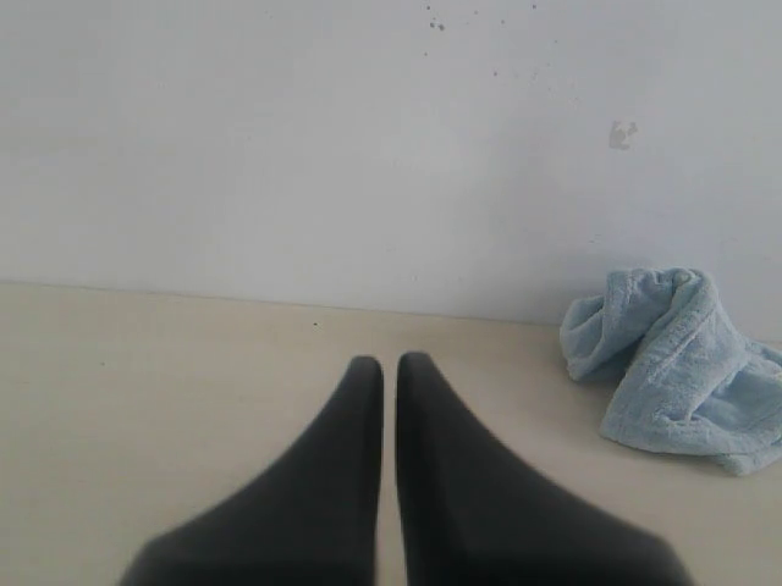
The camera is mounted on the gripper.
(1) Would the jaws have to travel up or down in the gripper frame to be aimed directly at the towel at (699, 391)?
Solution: down
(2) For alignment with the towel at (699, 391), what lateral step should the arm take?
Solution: right: 24.4 centimetres
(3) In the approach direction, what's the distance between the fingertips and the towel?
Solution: approximately 31.5 centimetres
